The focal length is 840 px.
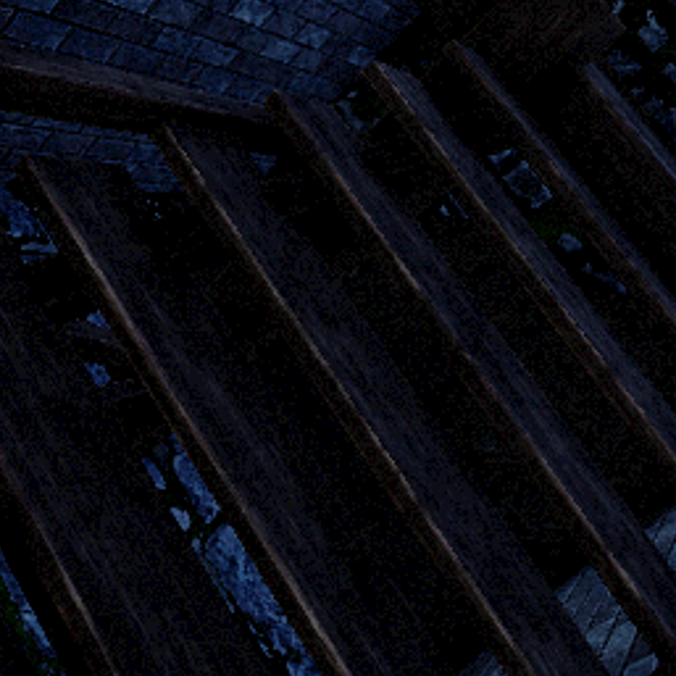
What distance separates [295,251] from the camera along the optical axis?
2349 millimetres

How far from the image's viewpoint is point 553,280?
2.57m

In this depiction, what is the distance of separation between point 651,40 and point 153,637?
5.50m

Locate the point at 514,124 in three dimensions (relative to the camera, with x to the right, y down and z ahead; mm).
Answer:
(588, -713, 2772)

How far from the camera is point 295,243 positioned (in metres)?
2.38

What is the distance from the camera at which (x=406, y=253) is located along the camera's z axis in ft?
7.86

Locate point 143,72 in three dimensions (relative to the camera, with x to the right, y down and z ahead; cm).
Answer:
(-119, -164, 515)

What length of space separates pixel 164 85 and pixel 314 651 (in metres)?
1.49

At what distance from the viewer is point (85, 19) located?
4.48 metres

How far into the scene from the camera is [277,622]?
467 centimetres

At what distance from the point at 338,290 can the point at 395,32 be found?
4.77 m

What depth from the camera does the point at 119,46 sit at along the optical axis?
482 centimetres

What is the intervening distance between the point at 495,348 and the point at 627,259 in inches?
22.6

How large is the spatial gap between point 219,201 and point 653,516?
4419 mm

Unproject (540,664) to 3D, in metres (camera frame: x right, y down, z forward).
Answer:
(0.47, 0.75, 1.95)

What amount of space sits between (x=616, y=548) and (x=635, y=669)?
125 cm

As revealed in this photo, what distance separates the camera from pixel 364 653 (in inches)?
71.8

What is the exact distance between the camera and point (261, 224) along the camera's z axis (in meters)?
2.30

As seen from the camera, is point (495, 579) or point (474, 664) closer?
point (495, 579)
